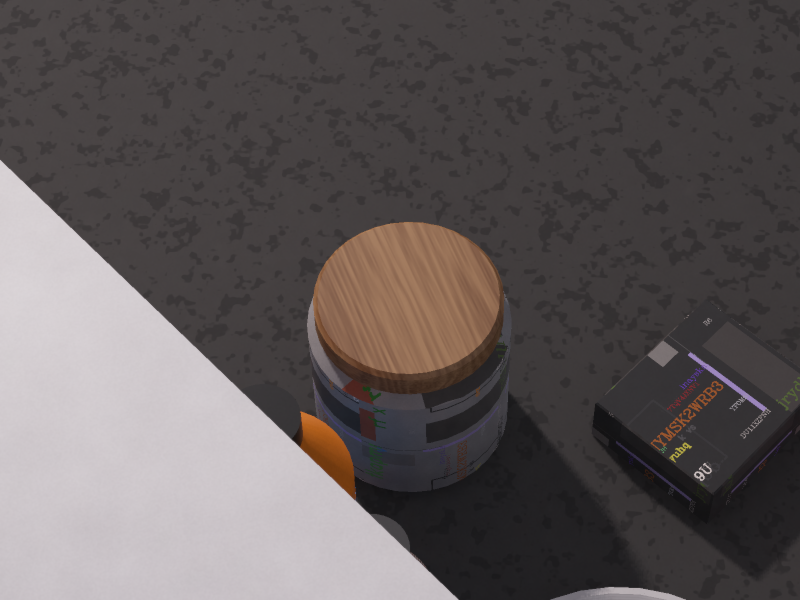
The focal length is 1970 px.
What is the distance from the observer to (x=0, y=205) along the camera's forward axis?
59.5 centimetres

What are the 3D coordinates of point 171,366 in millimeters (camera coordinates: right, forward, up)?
(-65, 562, -19)

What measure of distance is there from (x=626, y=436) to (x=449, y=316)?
0.367ft

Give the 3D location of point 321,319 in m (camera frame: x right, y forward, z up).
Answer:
(-0.033, 0.839, -0.008)

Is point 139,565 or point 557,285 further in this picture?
point 557,285

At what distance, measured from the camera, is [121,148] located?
3.343 ft

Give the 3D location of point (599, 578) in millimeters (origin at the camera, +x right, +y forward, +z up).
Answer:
(89, 877, -124)

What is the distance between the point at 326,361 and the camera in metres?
0.85

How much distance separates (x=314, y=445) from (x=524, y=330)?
0.693ft

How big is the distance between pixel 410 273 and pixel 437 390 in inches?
2.10

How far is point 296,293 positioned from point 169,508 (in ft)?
1.43

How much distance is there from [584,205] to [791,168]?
0.11 m

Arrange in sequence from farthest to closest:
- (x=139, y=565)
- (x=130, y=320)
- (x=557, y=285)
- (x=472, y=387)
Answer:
(x=557, y=285)
(x=472, y=387)
(x=130, y=320)
(x=139, y=565)

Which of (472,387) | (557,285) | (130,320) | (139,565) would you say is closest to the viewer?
(139,565)

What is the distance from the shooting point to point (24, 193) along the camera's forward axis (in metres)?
0.60

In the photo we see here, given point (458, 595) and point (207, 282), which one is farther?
point (207, 282)

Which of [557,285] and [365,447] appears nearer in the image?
[365,447]

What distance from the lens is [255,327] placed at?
955 millimetres

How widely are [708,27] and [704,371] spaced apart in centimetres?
23.8

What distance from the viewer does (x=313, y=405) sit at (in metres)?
0.93

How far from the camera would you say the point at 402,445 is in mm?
862

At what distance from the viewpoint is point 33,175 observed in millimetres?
1010

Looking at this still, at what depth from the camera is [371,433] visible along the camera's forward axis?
85.9 centimetres
